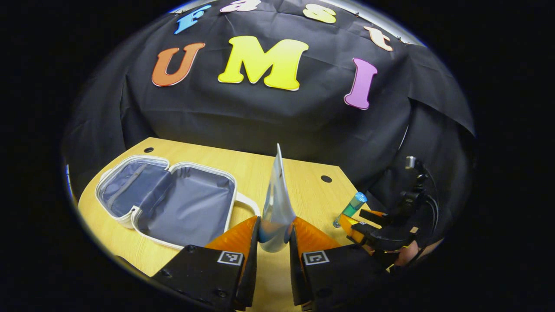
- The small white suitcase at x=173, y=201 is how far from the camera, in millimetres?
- approx. 264 millimetres
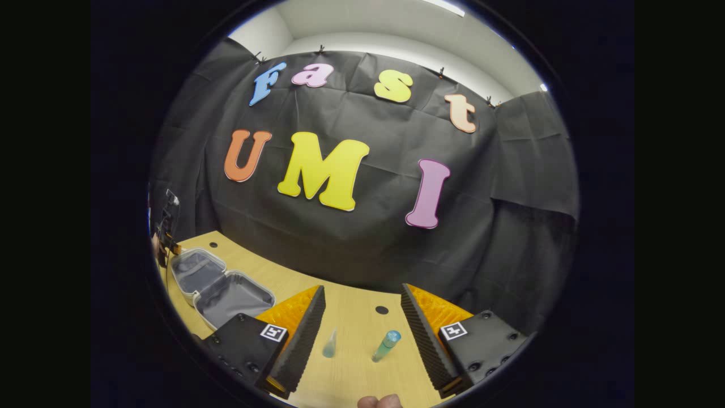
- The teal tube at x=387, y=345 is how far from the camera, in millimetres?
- approx. 339 millimetres
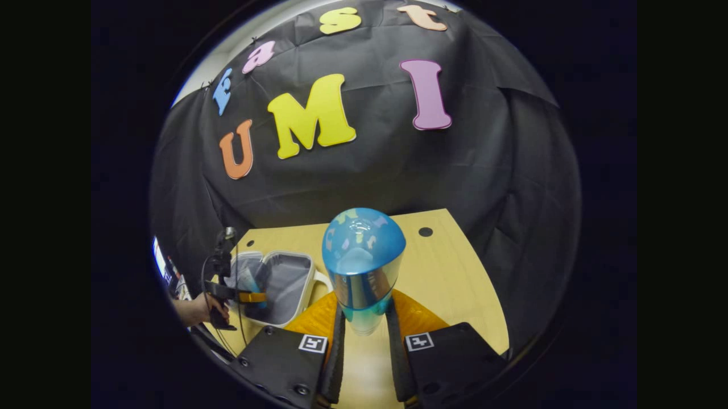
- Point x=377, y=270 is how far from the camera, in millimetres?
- approx. 71 millimetres
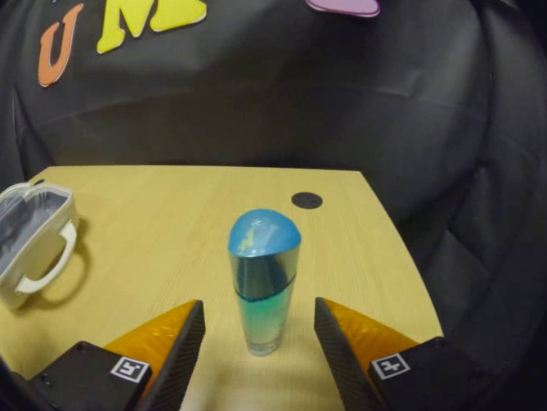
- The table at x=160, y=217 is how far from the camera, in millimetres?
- approx. 449 millimetres
